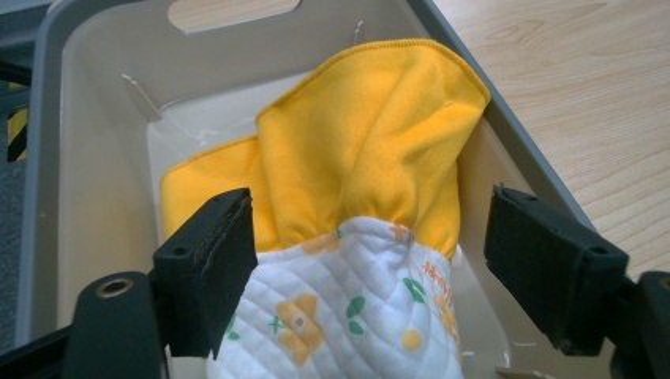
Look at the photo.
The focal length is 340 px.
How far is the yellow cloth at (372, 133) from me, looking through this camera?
About 12.8 centimetres
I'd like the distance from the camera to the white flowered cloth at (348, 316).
About 12.9 centimetres
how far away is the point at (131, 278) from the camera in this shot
About 6.6 centimetres
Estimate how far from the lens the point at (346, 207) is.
About 13.2 centimetres
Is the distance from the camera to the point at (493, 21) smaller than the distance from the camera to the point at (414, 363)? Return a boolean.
False
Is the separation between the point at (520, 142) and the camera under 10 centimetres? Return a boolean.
False
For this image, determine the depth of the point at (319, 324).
About 14.3 centimetres
